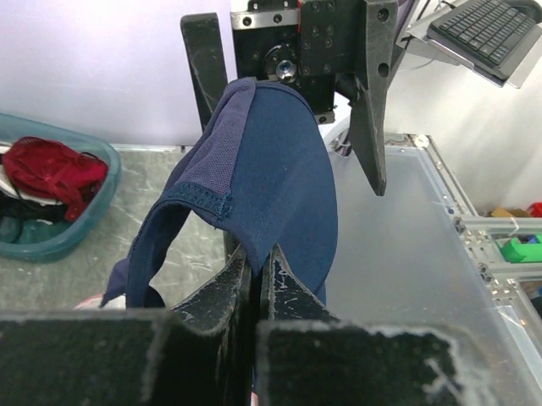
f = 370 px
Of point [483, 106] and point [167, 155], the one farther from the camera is point [483, 106].
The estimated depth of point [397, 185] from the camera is 85.5 centimetres.
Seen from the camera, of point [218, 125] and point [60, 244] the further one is point [60, 244].
